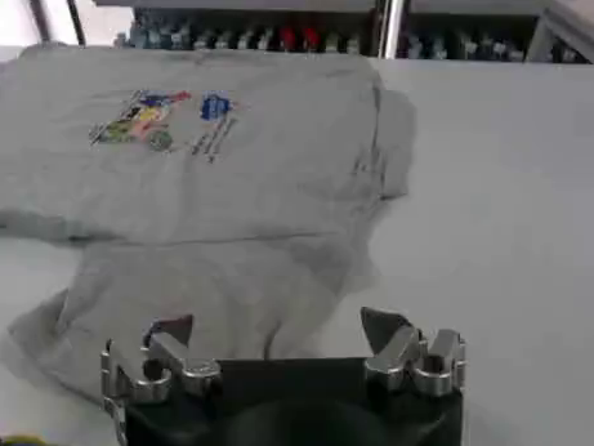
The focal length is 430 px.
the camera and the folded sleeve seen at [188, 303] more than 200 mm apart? Yes
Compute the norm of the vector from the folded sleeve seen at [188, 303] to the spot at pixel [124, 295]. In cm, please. Roughly 4.5 cm
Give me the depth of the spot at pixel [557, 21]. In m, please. Roughly 1.008 m
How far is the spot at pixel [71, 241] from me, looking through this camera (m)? Roughly 0.318 m
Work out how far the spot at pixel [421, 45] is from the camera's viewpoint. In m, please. Roughly 1.396 m
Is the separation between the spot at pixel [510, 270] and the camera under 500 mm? Yes
